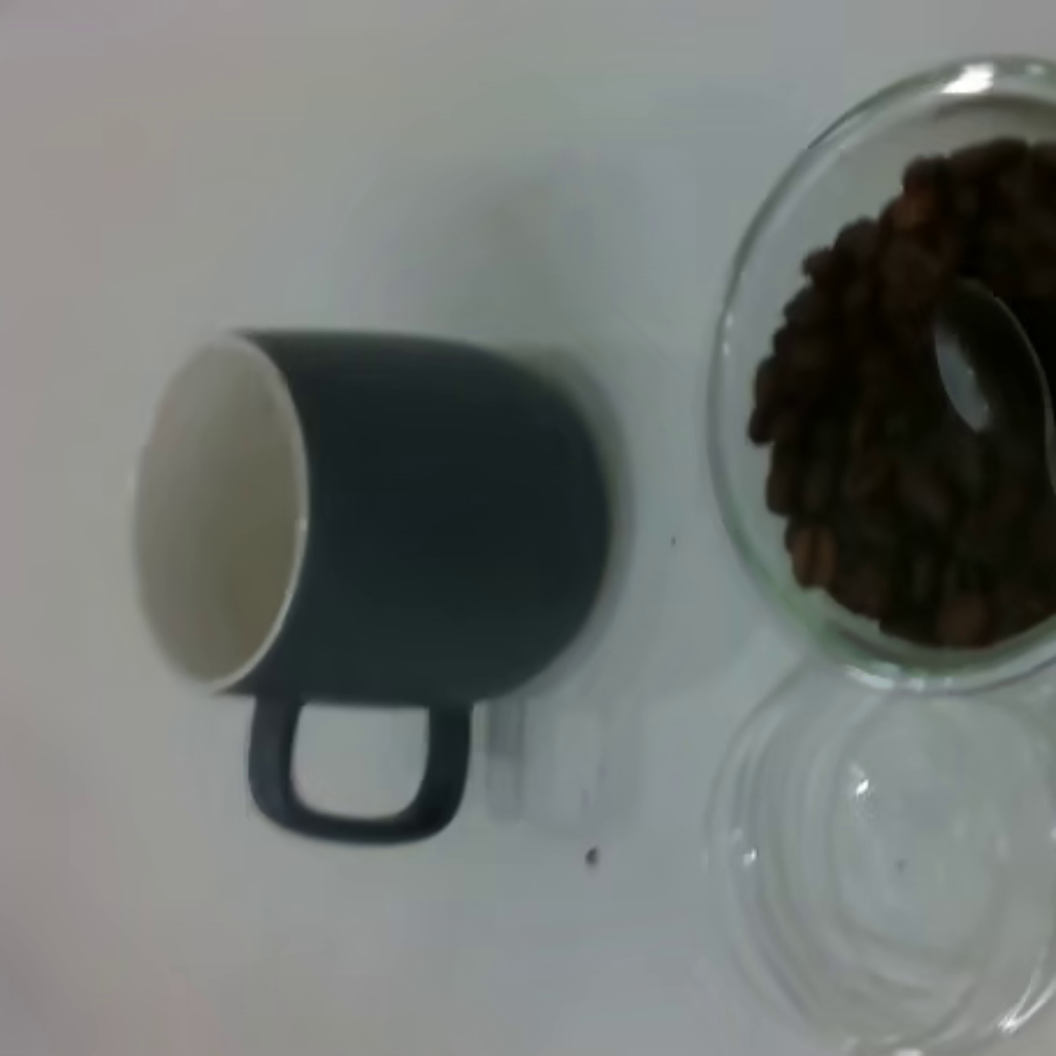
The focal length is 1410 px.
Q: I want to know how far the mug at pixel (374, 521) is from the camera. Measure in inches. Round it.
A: 12 inches
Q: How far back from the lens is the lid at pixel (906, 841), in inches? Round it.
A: 12 inches
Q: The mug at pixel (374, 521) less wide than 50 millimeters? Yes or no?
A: No
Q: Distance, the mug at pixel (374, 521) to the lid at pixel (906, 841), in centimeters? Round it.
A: 13 centimeters
